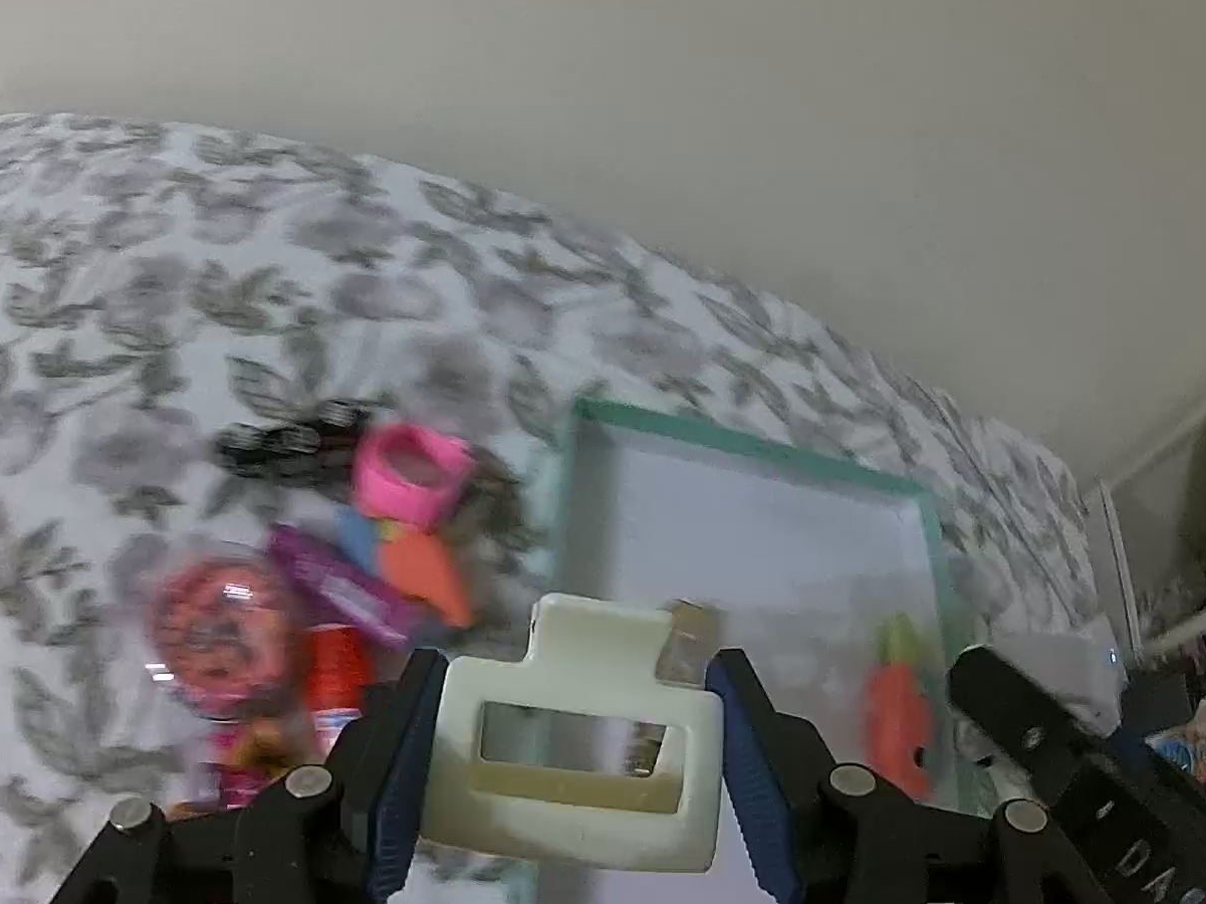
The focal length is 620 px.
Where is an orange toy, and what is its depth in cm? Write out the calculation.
Location: (416, 561)
Opposite edges: (381, 539), (467, 597)
Size in pixels = √((467 − 381)² + (597 − 539)²) = 104 px
True size ≈ 4.3 cm
Distance from the camera = focal length × true size / size in pixels = 620 × 4.3 / 104 = 25.6 cm
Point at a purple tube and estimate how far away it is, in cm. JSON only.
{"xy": [332, 585], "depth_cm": 22.8}
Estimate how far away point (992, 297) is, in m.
0.390
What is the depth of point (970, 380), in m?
0.453
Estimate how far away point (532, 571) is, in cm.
27.7
